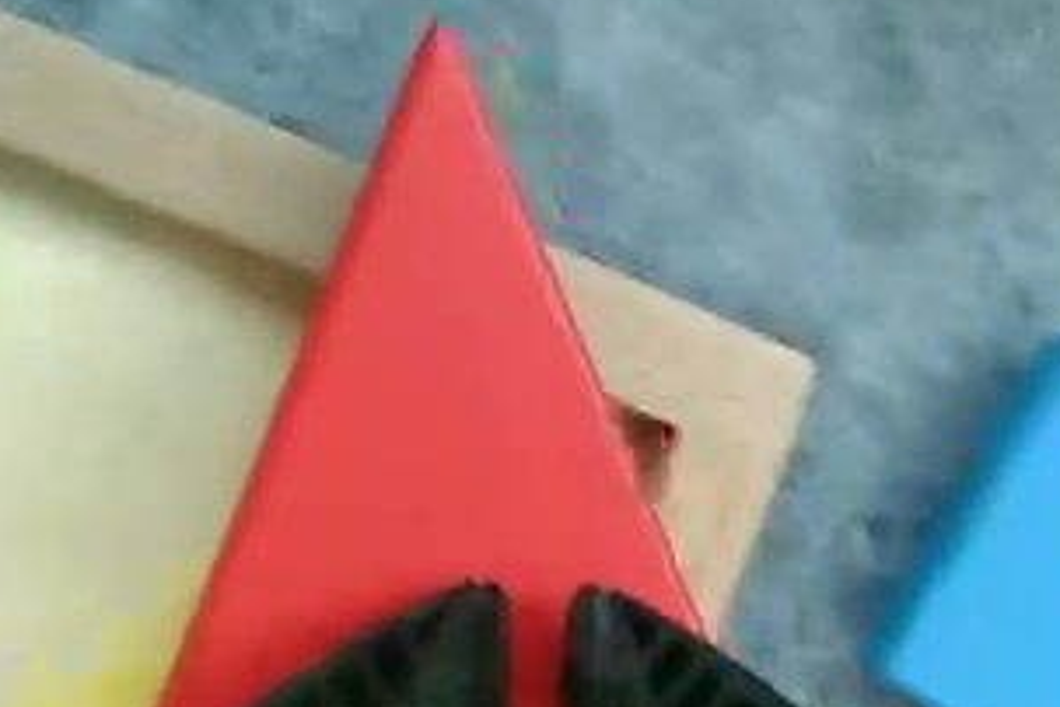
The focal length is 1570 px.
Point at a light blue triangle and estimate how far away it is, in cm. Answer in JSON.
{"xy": [1040, 600], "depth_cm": 14.3}
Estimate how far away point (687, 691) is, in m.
0.111
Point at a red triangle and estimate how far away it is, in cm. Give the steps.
Pixel: (425, 446)
Edges: (269, 432), (695, 600)
Size in pixels = sqrt((695 - 269)**2 + (600 - 432)**2) = 458 px
Actual size ~ 4.0 cm
Distance = focal length * actual size / size in pixels = 1570 * 4.0 / 458 = 13.7 cm
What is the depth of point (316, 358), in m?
0.131
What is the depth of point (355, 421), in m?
0.132
